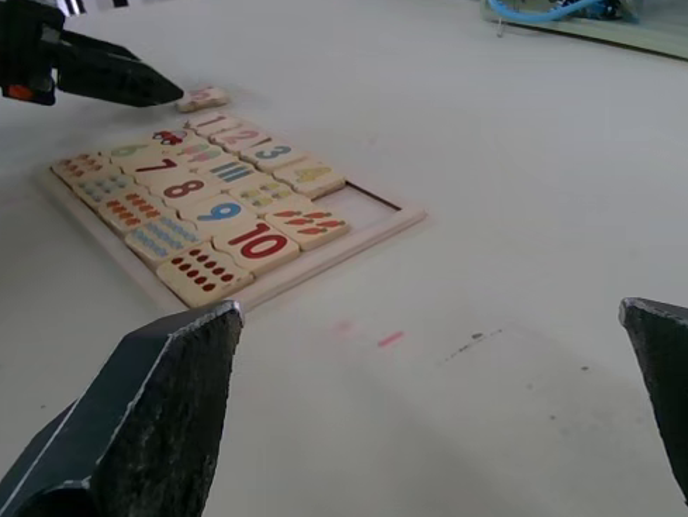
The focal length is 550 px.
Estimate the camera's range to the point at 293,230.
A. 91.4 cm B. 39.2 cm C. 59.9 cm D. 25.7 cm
D. 25.7 cm
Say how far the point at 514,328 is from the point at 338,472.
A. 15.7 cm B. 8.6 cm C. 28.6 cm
B. 8.6 cm
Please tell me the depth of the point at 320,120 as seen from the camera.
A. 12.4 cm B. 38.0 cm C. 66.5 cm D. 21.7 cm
B. 38.0 cm
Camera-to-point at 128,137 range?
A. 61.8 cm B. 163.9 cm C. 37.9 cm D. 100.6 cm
C. 37.9 cm
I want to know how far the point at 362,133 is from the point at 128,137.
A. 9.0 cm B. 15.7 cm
B. 15.7 cm
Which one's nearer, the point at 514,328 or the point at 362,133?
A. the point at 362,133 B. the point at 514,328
B. the point at 514,328
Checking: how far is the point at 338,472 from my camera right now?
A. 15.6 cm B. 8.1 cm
A. 15.6 cm
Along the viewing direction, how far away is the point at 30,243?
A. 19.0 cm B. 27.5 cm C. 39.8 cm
B. 27.5 cm
